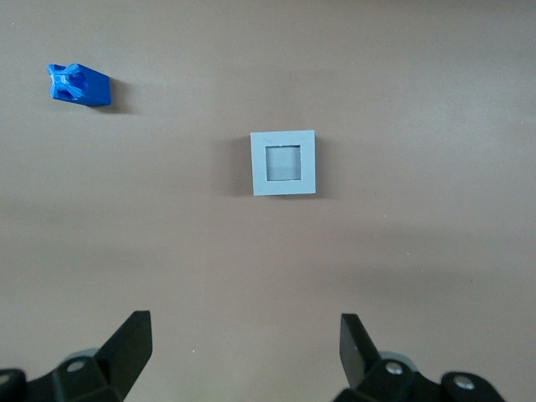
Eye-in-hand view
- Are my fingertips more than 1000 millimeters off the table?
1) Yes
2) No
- 2)
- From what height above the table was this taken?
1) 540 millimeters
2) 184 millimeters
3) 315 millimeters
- 1)
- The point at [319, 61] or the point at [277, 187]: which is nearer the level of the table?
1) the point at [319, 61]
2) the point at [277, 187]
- 1)
